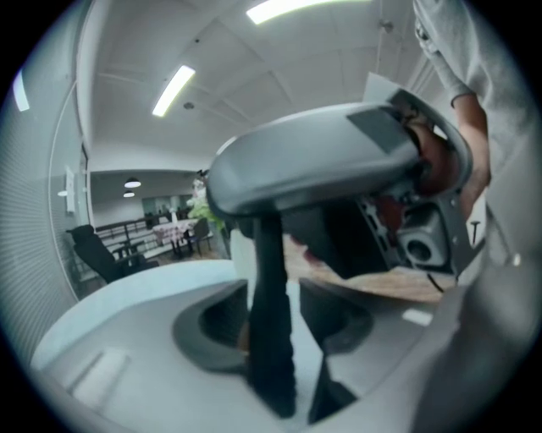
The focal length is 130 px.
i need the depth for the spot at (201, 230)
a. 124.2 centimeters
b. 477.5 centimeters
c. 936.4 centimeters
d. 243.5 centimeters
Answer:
d
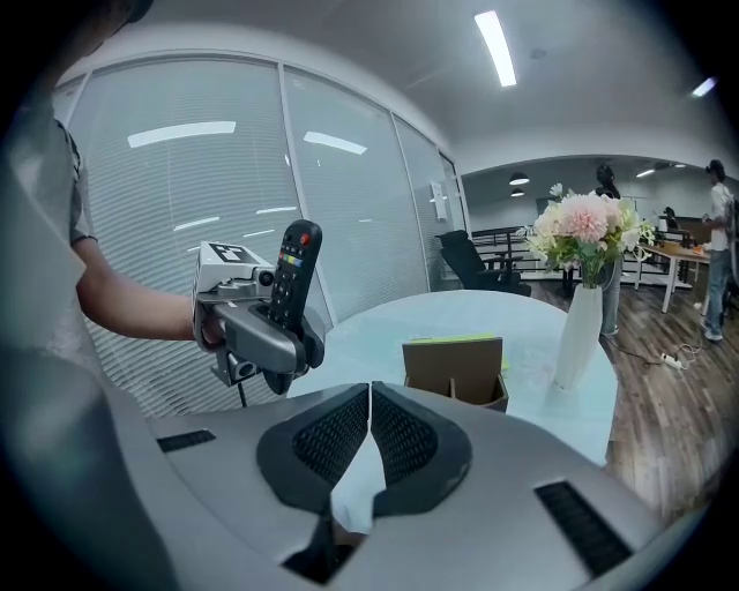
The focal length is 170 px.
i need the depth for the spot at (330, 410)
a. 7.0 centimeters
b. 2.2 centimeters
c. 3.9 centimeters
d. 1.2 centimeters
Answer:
a
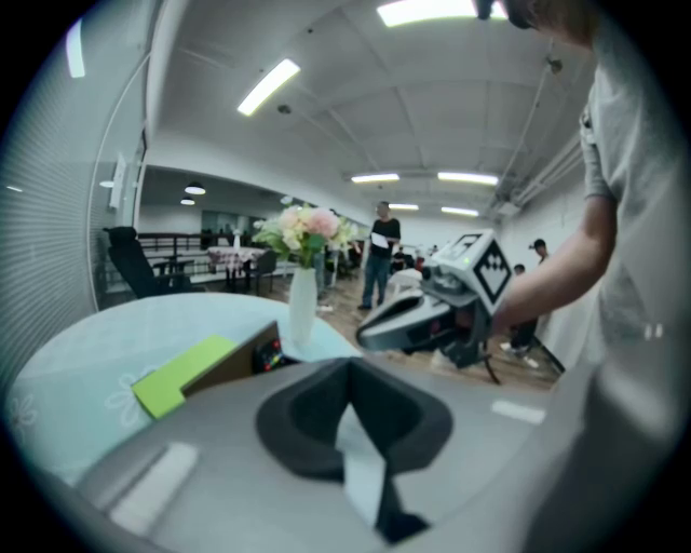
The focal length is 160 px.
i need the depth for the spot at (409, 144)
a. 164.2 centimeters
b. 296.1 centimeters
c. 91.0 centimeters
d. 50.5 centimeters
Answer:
b
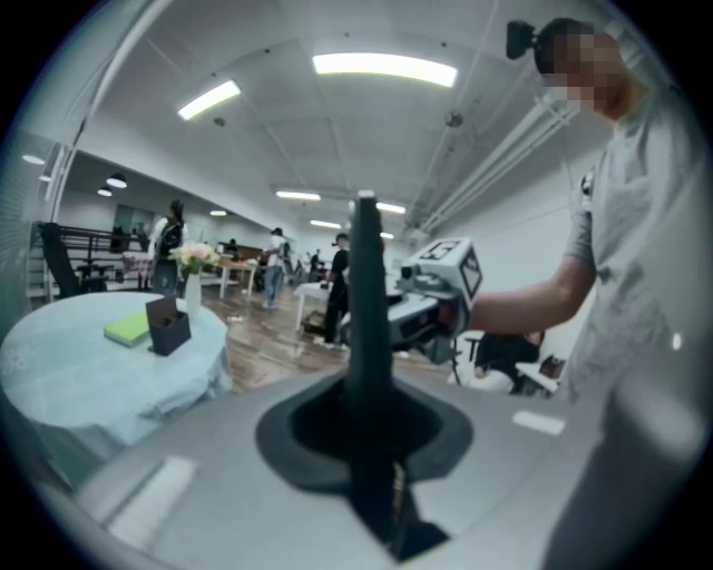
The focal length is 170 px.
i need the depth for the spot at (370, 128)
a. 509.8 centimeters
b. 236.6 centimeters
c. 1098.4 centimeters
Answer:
b
